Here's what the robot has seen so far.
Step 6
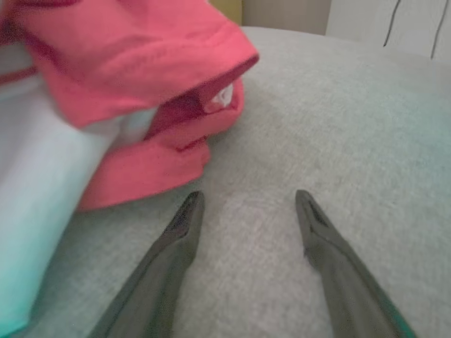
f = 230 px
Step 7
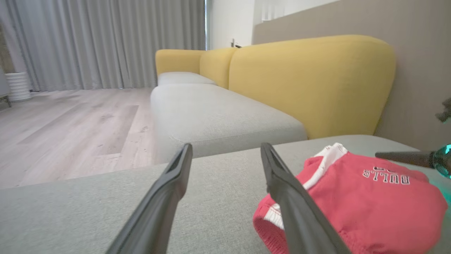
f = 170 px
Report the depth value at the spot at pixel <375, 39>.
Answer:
619 mm
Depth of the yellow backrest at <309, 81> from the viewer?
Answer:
726 mm
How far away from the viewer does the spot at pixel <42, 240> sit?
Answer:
175 mm
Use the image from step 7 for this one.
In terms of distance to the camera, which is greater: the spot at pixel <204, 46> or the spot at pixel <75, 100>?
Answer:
The spot at pixel <204, 46>
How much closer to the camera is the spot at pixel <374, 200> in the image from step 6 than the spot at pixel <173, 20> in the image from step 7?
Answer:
2978 mm
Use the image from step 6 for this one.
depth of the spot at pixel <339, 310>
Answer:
59 mm
